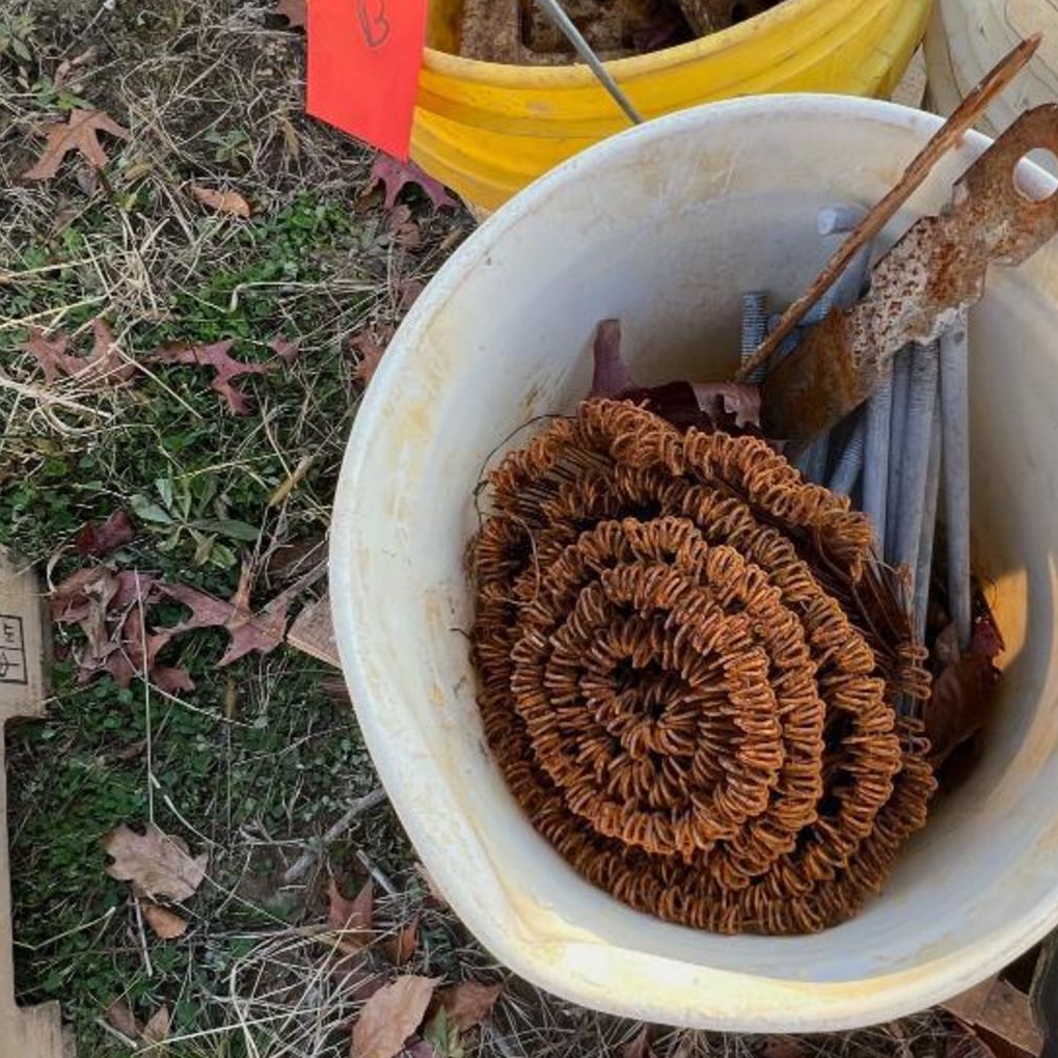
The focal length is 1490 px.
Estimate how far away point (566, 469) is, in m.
0.551
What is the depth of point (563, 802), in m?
0.539
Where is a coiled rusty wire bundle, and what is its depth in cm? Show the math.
Position in the image: (696, 674)
Endpoints: (552, 427), (839, 921)
Span in pixels = √((839 - 552)² + (921 - 427)²) = 571 px
Actual span ≈ 20.1 cm
Distance = focal length × actual span / span in pixels = 1490 × 20.1 / 571 = 52.5 cm
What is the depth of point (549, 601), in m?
0.531
